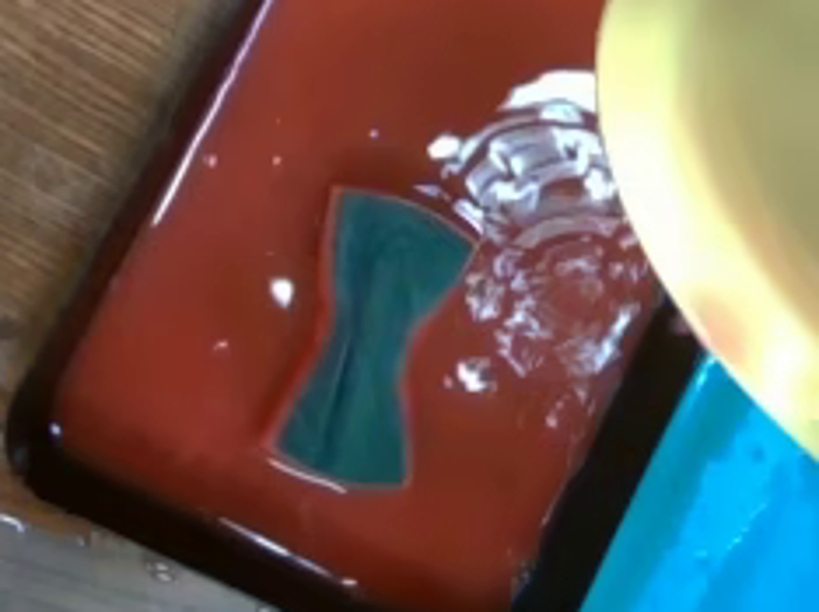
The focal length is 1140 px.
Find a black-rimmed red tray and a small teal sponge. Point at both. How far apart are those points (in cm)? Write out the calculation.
Black-rimmed red tray: pixel (386, 8), depth ~ 39.5 cm
Small teal sponge: pixel (372, 340), depth ~ 38.9 cm
Offset in the image plane ~ 11.4 cm
Depth offset = 39.5 - 38.9 = 0.6 cm
Distance = sqrt(offset in the image plane**2 + depth offset**2) = sqrt(11.4**2 + 0.6**2) = 11.4 cm
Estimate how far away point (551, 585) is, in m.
0.39
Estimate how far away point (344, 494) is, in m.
0.39
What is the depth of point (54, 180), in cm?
38.1
